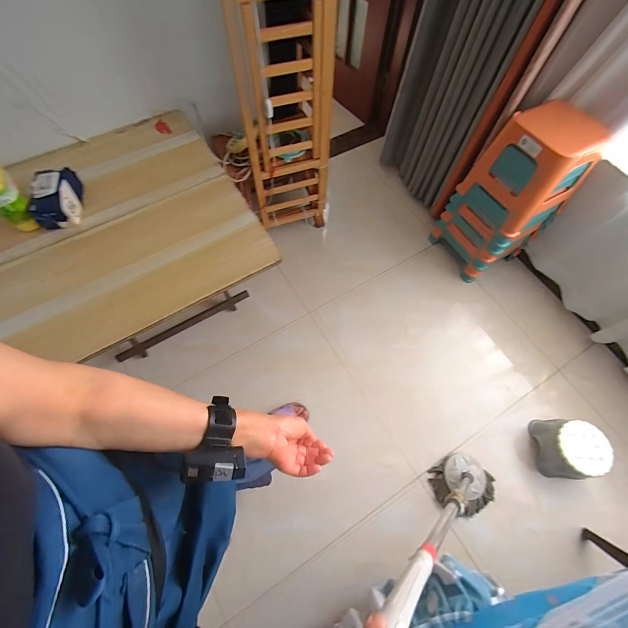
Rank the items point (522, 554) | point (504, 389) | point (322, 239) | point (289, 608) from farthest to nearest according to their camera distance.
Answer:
point (322, 239) → point (504, 389) → point (522, 554) → point (289, 608)

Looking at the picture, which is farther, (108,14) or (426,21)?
(426,21)

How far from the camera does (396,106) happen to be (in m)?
1.494

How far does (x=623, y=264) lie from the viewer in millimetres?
1129

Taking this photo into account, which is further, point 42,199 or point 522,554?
point 522,554

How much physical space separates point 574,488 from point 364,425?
2.587 feet

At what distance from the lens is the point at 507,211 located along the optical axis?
1170 mm

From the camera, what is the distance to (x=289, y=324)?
1.394 m

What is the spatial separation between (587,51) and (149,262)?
1397 mm

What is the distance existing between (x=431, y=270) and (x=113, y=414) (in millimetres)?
1414

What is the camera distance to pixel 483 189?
1180mm

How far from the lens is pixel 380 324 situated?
1.402 meters

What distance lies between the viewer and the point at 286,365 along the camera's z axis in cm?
136.4

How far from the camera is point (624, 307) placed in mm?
1183

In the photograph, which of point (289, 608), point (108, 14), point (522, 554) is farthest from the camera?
point (522, 554)

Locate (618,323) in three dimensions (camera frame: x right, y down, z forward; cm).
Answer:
(116.5, 3.7, 121.9)

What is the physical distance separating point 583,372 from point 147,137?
1914 mm

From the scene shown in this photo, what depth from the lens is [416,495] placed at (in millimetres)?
1122

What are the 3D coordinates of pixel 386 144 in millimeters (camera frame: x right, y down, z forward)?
(372, -873, 1640)

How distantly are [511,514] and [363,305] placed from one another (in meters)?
0.950

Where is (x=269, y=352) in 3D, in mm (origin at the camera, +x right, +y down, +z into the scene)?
(-191, 168, 1379)

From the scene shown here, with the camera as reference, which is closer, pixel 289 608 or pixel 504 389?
pixel 289 608

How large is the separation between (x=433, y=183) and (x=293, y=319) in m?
0.916
